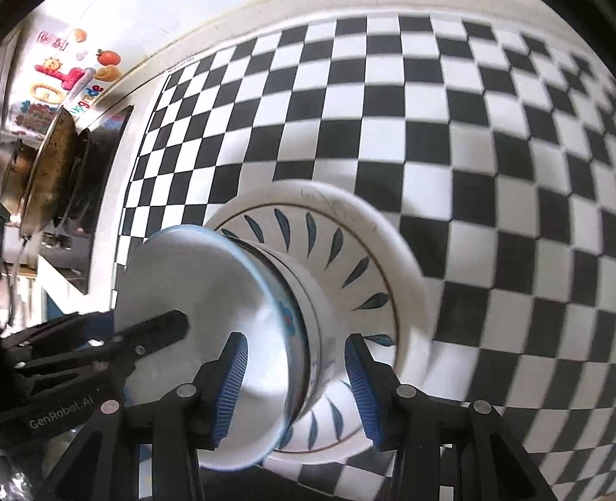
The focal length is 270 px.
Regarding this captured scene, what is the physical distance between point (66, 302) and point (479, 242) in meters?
0.92

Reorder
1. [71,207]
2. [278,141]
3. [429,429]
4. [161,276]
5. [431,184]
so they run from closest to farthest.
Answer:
[429,429]
[161,276]
[431,184]
[278,141]
[71,207]

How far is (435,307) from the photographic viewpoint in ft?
0.65

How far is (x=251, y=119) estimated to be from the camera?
0.926 ft

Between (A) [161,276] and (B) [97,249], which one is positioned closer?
(A) [161,276]

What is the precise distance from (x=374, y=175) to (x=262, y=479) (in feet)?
1.12

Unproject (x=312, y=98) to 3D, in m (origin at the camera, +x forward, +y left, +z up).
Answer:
(0.252, -0.007, 0.162)

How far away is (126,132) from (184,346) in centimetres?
48.7

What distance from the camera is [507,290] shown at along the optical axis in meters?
0.17

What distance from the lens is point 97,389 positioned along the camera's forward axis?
3.51 inches

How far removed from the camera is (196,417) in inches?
2.68

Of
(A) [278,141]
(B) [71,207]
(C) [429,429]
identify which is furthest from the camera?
(B) [71,207]

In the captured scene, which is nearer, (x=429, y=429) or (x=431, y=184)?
(x=429, y=429)

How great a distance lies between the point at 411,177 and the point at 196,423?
226mm

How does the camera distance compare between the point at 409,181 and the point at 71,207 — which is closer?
the point at 409,181

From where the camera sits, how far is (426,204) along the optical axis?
208 millimetres

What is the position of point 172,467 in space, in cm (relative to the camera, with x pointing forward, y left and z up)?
(4.3, 3.3, -5.3)

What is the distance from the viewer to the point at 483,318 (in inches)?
7.18

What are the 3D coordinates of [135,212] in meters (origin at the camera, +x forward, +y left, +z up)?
(0.364, 0.276, 0.066)

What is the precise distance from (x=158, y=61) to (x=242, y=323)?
0.54m

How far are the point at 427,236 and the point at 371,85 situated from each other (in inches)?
6.29

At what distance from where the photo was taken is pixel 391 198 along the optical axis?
22.0 centimetres

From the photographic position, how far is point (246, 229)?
8.69 inches
